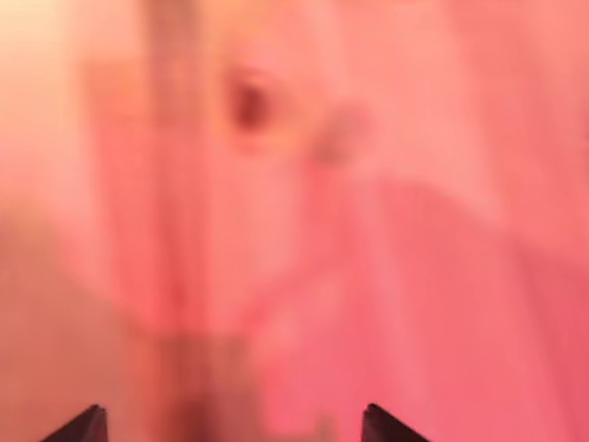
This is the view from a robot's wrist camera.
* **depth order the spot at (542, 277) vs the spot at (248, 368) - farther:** spot at (542, 277)
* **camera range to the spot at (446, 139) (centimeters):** 27.0
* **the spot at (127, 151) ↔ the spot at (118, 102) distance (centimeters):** 1.6
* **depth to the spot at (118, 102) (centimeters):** 22.5
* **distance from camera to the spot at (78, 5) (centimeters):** 23.0
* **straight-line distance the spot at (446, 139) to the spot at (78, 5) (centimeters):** 13.6
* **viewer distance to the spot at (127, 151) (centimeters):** 22.2
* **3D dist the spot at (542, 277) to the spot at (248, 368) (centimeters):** 11.8
